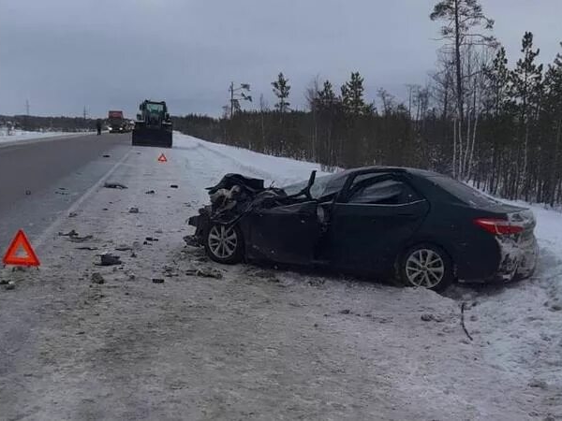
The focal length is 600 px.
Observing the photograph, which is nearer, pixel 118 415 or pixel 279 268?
pixel 118 415

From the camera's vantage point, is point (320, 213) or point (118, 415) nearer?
point (118, 415)

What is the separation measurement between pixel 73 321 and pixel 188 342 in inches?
42.7

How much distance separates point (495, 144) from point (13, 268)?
1256 inches

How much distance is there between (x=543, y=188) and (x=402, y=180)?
27.5 meters

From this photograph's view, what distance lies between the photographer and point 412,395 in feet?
13.1

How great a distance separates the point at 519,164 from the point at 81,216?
92.7ft

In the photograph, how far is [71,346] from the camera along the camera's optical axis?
181 inches

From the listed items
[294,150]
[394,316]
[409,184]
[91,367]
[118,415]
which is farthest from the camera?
[294,150]

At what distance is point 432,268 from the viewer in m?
6.54

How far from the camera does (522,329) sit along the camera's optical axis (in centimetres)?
532

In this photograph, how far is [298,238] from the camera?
277 inches

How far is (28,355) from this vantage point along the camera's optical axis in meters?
4.37

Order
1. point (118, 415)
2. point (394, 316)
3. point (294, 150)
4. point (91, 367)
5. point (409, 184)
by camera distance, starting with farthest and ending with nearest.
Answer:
point (294, 150), point (409, 184), point (394, 316), point (91, 367), point (118, 415)

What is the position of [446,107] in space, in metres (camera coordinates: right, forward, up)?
(10.01, 35.79, 6.27)

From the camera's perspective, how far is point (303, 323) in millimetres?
5477

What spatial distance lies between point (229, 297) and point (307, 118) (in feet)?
145

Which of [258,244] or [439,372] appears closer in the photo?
[439,372]

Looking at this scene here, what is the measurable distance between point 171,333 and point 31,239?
4377 millimetres

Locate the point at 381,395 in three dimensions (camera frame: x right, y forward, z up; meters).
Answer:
(0.67, 3.96, -1.23)

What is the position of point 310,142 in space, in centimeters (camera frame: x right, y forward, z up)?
(244, 4922, 558)

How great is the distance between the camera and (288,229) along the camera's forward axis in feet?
23.3

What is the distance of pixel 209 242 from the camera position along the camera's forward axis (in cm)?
764
